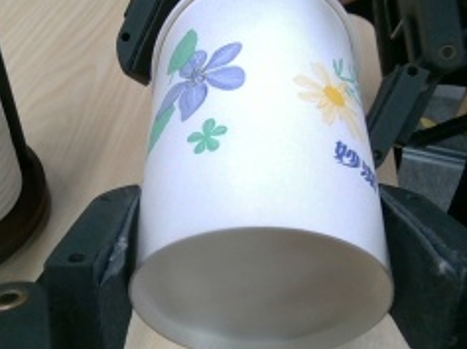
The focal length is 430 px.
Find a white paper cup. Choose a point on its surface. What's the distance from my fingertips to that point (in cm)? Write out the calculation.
Where the fingertips would meet: pixel (251, 217), depth ≈ 11.4 cm
White paper cup: pixel (261, 198), depth ≈ 6.9 cm
Forward = object depth - fingertip depth = 6.9 - 11.4 = -4.5 cm
Right of the fingertips ≈ -0.2 cm
Down from the fingertips ≈ -0.6 cm
Distance = sqrt(forward^2 + right^2 + down^2) = sqrt((-4.5)^2 + (-0.2)^2 + (-0.6)^2) = 4.5 cm
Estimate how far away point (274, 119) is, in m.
0.08
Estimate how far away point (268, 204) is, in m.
0.07
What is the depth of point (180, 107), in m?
0.09
